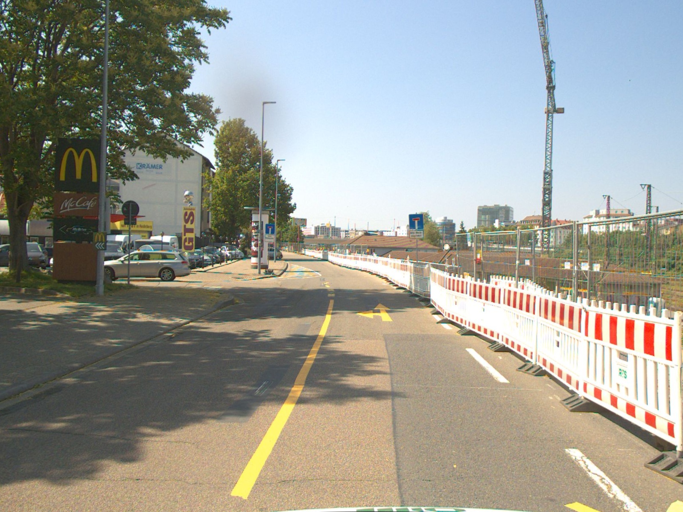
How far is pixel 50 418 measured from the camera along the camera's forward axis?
674 cm

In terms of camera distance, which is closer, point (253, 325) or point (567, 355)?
point (567, 355)

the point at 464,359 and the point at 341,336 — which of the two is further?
the point at 341,336

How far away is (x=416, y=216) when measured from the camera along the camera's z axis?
2773 cm

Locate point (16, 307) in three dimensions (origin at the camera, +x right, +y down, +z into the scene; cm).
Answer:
(-750, 114, 1633)

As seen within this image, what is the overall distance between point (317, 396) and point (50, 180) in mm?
17469

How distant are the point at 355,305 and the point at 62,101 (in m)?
11.4

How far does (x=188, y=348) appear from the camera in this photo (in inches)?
453

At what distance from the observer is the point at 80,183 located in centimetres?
2158

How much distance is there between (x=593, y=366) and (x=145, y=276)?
2992 centimetres

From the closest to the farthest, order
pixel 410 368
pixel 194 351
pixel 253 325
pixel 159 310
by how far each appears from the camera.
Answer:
1. pixel 410 368
2. pixel 194 351
3. pixel 253 325
4. pixel 159 310

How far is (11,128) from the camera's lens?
20781mm

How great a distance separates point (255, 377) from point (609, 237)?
4.71m

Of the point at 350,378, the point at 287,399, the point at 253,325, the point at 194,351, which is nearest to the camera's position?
the point at 287,399

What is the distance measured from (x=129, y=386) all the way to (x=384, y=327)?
7209mm

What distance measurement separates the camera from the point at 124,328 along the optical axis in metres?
13.7

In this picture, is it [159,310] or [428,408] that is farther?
[159,310]

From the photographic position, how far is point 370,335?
43.2ft

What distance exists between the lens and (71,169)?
70.8ft

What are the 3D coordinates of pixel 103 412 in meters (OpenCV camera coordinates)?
(-2.33, 1.46, 6.89)

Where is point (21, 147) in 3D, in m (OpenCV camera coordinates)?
(-9.37, -3.03, 20.71)

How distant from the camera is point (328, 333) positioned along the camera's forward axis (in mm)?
13559

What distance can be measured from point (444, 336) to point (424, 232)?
14.4 metres
